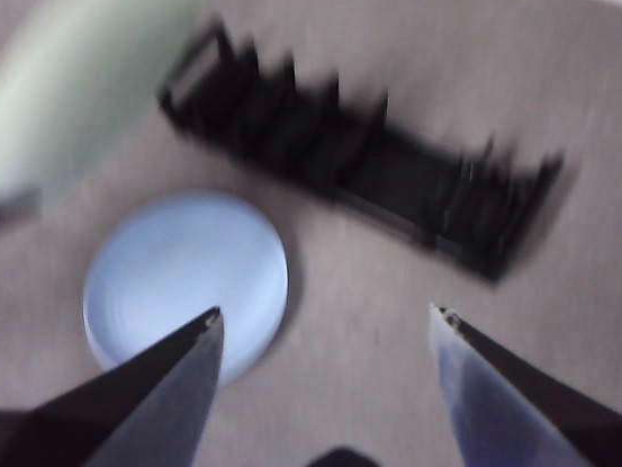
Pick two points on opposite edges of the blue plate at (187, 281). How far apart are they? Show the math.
True size ≈ 20.5 cm
Edges: (87, 269), (285, 299)
Size in the image = √((285 - 87)² + (299 - 269)²) = 200 px
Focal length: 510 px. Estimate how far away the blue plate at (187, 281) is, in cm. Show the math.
Depth = focal length · true size / size in the image = 510 · 20.5 / 200 = 52.3 cm
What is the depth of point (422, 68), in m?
0.602
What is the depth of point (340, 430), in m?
0.450
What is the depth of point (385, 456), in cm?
43.9
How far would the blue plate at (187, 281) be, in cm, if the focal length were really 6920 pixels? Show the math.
Depth = focal length · true size / size in the image = 6920 · 20.5 / 200 = 709.3 cm
